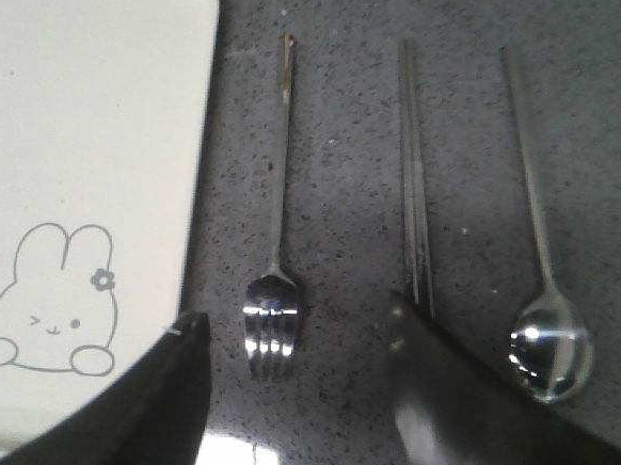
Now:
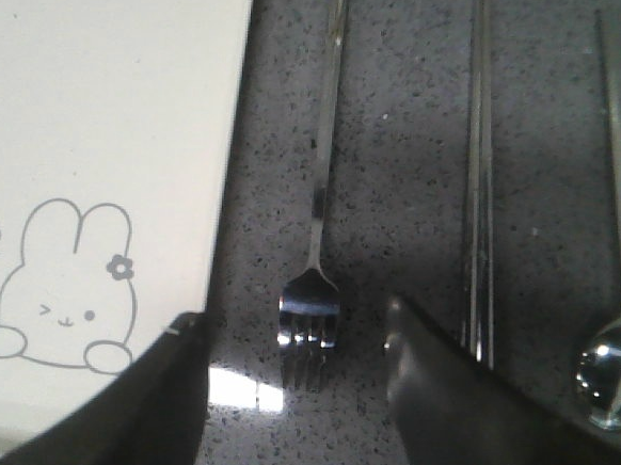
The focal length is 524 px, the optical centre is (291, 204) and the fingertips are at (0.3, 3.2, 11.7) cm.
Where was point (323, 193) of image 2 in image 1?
[280, 206]
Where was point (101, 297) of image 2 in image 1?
[86, 306]
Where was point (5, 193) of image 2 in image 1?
[1, 220]
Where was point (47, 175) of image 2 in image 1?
[38, 203]
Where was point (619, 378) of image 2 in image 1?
[552, 358]
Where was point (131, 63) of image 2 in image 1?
[112, 107]
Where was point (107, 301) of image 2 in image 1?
[91, 310]
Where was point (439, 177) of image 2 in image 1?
[380, 189]
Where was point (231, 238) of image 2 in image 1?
[201, 250]
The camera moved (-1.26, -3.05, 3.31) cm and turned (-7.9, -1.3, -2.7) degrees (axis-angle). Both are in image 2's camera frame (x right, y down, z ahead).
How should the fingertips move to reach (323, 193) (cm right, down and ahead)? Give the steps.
Match in image 1: (280, 206)
Lens distortion: small
Corrected for the turn = (280, 206) rotated by (7.9, 1.3, 2.7) degrees = (293, 133)
Parallax in y = 133 - 193 = -60 px
Pixels from centre = 133 - 204 = -71 px
Depth = (focal length * move down - pixels from centre * move ahead) / parallax = (524 * (-3.05) - (-71) * 3.31) / (-60) = (-1598.2 - (-235.01)) / (-60) = -1363.19 / (-60) = 22.7 cm
Right of the camera = (x - centre x) * depth / focal length = (323 - 291) * 22.7 / 524 = 1.4 cm
Down from the camera = (y - centre y) * depth / focal length = (193 - 204) * 22.7 / 524 = -0.5 cm
From the fingertips = (right, down, depth) - fingertips = (1.4, -0.5, 22.7) - (0.3, 3.2, 11.7) = (1.1, -3.7, 11.0) cm
Between the fingers? no
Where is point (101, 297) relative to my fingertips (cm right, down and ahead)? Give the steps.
Match in image 1: (86, 306)
Lens distortion: small
Corrected for the turn = (86, 306) rotated by (7.9, 1.3, 2.7) degrees = (100, 223)
Parallax in y = 223 - 297 = -74 px
Pixels from centre = 223 - 204 = 19 px
Depth = (focal length * move down - pixels from centre * move ahead) / parallax = (524 * (-3.05) - 19 * 3.31) / (-74) = (-1598.2 - 62.89) / (-74) = -1661.09 / (-74) = 22.4 cm
Right of the camera = (x - centre x) * depth / focal length = (101 - 291) * 22.4 / 524 = -8.1 cm
Down from the camera = (y - centre y) * depth / focal length = (297 - 204) * 22.4 / 524 = 4.0 cm
From the fingertips = (right, down, depth) - fingertips = (-8.1, 4.0, 22.4) - (0.3, 3.2, 11.7) = (-8.4, 0.8, 10.7) cm
Between the fingers? no
